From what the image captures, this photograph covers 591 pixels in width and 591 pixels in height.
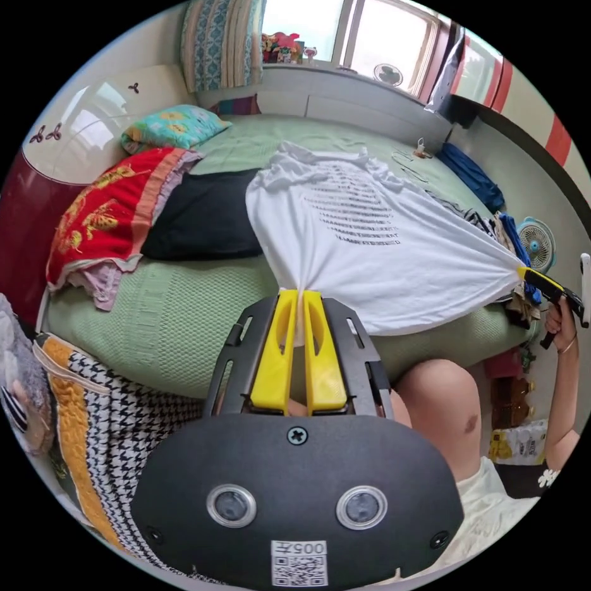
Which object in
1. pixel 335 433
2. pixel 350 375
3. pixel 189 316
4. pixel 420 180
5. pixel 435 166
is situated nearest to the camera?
pixel 335 433

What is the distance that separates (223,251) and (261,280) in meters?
0.082

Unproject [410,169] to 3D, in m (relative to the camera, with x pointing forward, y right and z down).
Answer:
(0.607, 0.540, -0.606)

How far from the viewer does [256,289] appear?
0.909ft

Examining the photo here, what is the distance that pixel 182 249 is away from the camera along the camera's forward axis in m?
0.280

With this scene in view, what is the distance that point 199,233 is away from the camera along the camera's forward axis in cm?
29.3

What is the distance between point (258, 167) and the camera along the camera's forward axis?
44.7 centimetres

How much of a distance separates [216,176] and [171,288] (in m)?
0.334

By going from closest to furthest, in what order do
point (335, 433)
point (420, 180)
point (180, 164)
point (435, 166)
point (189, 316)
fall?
point (335, 433), point (189, 316), point (180, 164), point (420, 180), point (435, 166)

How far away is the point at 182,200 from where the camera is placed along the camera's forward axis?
32.7 cm

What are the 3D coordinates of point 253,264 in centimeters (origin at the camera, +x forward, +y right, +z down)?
(29.2, -7.1, -5.2)

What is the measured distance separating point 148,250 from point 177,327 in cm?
17.8

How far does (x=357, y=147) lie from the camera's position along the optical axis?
2.091ft

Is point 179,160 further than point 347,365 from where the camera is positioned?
Yes

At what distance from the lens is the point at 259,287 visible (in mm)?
278

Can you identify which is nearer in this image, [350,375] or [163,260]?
[350,375]

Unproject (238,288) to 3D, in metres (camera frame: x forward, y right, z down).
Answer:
(0.277, -0.091, -0.012)

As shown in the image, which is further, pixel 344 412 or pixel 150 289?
pixel 150 289

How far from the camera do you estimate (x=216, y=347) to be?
237 mm

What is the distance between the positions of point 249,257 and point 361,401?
0.280m

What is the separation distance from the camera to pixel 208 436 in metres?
0.043

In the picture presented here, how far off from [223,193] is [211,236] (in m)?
0.150

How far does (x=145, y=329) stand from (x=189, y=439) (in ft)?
0.919
